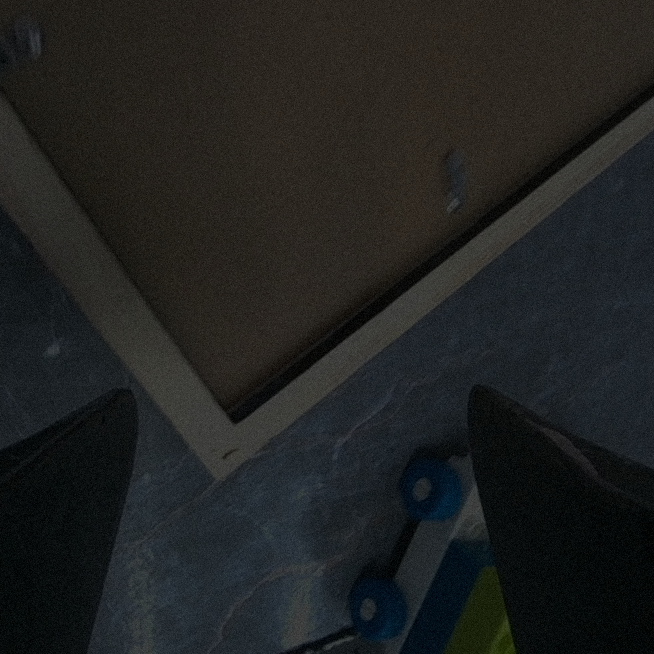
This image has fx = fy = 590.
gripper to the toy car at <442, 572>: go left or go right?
Right.
